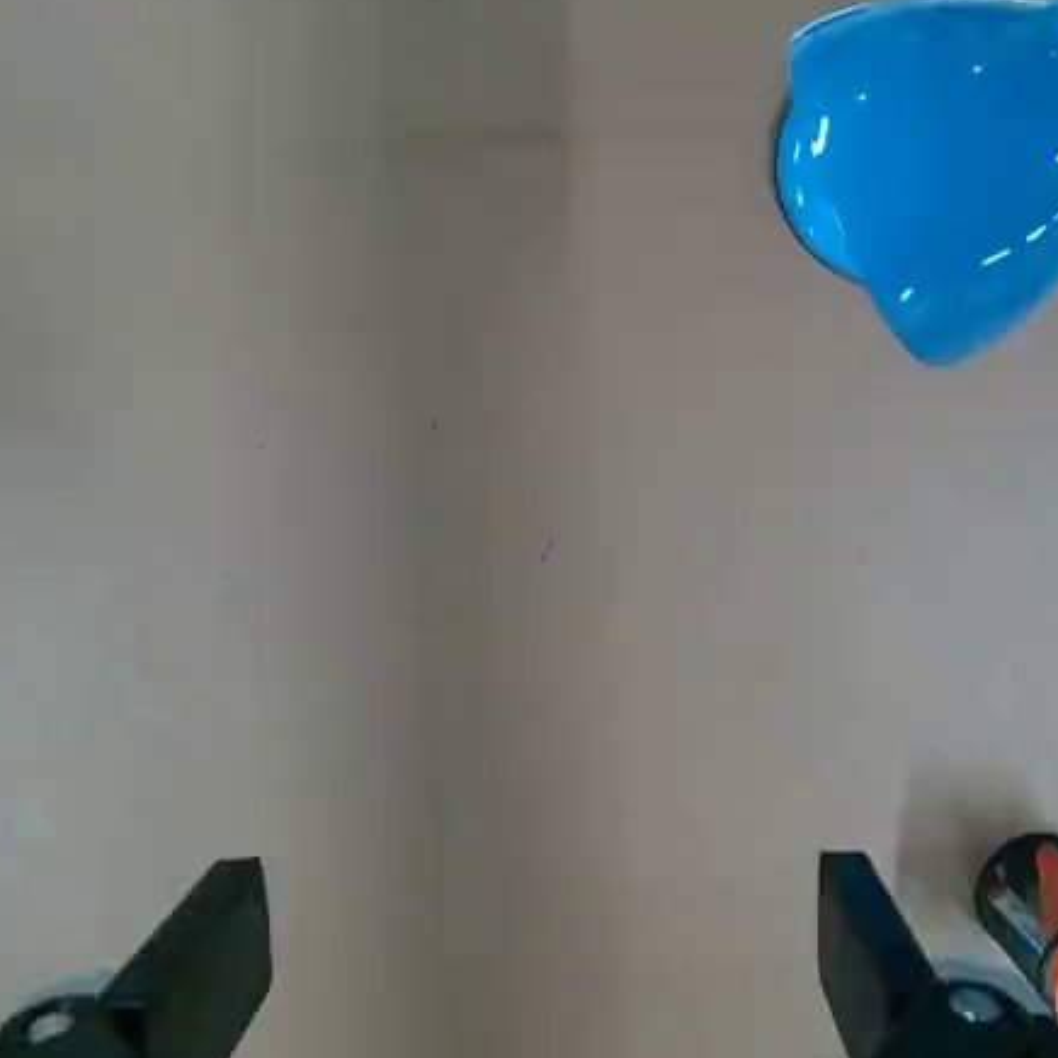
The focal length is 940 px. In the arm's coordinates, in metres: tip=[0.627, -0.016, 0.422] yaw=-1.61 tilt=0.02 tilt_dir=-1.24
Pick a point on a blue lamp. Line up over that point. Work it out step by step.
Blue lamp: pixel (991, 175)
Going straight down, the gripper lands at: (577, 547)
Error right in the picture ≈ 0.111 m
Error up in the picture ≈ 0.133 m
Picture right, in the arm's axes = (cos(yaw), sin(yaw)) = (cos(-1.61), sin(-1.61)) = (-0.039, -0.999)
Picture up, in the arm's axes = (-sin(yaw), cos(yaw)) = (0.999, -0.039)
Move = error right · picture right + error up · picture up = 0.111 · (-0.039, -0.999) + 0.133 · (0.999, -0.039) = (0.129, -0.116) m
Target = tip + move = (0.627, -0.016) + (0.129, -0.116) = (0.756, -0.132) m
Distance to move = √(0.129² + (-0.116)²) = 0.173 m
Lined up already (within 0.02 m)? 0.173 ≥ 0.02, so no
